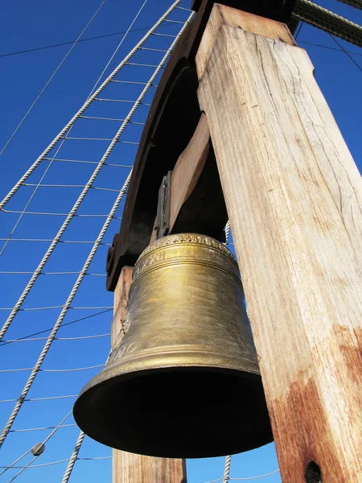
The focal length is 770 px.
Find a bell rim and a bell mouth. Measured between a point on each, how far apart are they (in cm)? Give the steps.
Bell rim: at (129, 376), depth ≈ 129.1 cm
Bell mouth: at (176, 411), depth ≈ 153.5 cm
Offset in the image plane ≈ 13.7 cm
Depth offset = 153.5 - 129.1 = 24.4 cm
Straight-line distance = √(offset in the image plane² + depth offset²) = √(13.7² + 24.4²) = 28.0 cm
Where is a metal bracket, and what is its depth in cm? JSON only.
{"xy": [163, 208], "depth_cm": 176.6}
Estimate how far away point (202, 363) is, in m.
1.250
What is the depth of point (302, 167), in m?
1.154
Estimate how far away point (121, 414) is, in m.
1.480
